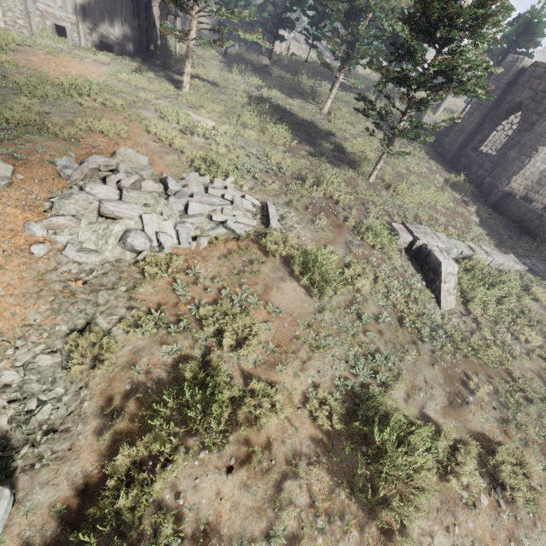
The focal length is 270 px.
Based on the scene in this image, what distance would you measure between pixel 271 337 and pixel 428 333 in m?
4.71

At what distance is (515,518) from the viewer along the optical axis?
4977mm

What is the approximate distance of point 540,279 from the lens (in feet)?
37.8

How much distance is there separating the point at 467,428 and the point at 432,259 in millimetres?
5162

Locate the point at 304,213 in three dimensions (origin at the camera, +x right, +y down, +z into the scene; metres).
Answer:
(1.07, -2.04, 9.41)

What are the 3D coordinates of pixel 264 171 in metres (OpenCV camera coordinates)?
(-0.37, -4.19, 11.21)

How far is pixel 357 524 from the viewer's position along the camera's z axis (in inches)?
172

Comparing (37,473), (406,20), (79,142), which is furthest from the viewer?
(406,20)

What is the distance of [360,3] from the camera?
15.4m

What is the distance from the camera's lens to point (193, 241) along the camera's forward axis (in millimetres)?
7098

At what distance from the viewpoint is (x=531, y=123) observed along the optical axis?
49.9 ft

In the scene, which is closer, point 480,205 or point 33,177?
point 33,177

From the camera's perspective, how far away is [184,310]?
5887 millimetres

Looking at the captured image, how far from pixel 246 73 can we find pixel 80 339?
23232 millimetres

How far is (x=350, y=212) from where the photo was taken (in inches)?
406

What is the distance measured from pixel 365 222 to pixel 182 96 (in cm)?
1082

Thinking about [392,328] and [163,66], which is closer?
[392,328]

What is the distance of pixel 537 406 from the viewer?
676cm

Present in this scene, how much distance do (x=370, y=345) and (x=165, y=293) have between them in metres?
4.96

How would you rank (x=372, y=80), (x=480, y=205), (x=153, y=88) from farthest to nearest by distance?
1. (x=372, y=80)
2. (x=480, y=205)
3. (x=153, y=88)

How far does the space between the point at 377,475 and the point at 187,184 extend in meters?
8.45

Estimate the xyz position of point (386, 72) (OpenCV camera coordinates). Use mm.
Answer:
(4264, -7546, 10297)

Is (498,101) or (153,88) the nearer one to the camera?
(153,88)
